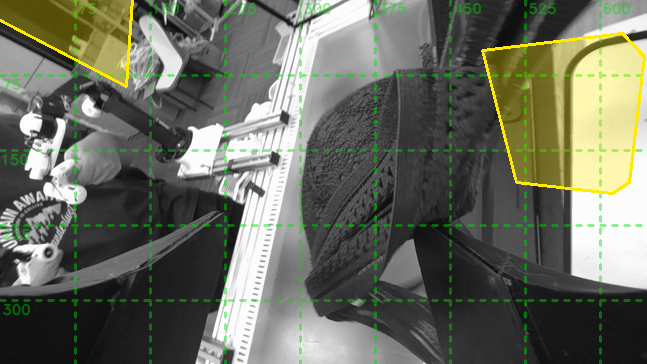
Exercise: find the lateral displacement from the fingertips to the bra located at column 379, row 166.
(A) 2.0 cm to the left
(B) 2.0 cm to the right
B
